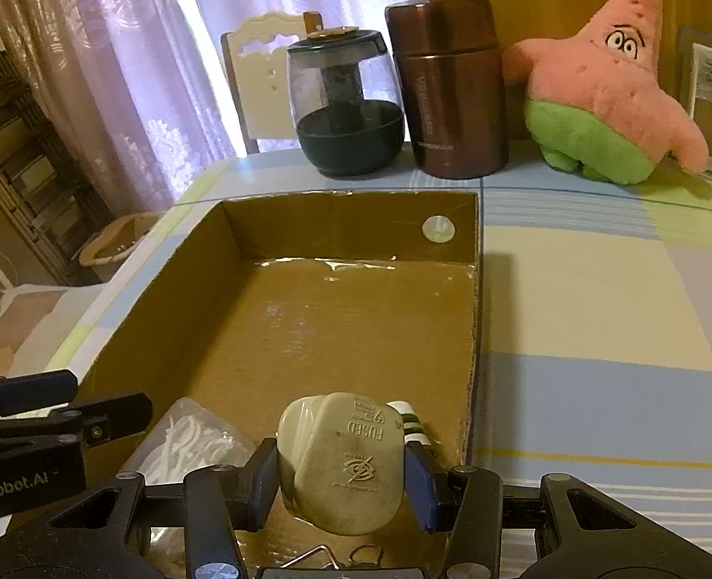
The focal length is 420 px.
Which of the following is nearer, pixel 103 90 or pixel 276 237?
pixel 276 237

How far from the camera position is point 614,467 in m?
0.184

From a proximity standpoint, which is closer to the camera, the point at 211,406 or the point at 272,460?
the point at 272,460

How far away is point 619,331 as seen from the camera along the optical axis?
251 millimetres

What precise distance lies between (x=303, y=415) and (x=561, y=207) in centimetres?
34.0

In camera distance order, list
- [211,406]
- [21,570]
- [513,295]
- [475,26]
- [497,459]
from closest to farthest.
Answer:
1. [21,570]
2. [497,459]
3. [211,406]
4. [513,295]
5. [475,26]

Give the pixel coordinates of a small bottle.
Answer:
[415, 423]

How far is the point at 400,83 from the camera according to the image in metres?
0.427

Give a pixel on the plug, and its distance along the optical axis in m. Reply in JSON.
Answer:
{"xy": [343, 461], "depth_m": 0.118}

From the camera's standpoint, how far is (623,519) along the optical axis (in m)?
0.062

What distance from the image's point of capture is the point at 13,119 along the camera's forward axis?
1418 millimetres

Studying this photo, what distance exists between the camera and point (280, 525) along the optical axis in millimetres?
197

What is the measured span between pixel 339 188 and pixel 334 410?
374mm

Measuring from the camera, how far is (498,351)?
10.26 inches

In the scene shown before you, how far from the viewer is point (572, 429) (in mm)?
208

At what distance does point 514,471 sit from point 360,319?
0.492ft

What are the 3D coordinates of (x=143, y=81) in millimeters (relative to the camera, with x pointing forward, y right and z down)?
(1364, -793, -825)

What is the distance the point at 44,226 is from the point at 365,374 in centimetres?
198.9

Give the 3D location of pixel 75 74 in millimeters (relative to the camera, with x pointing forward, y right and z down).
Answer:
(1360, -1154, -959)
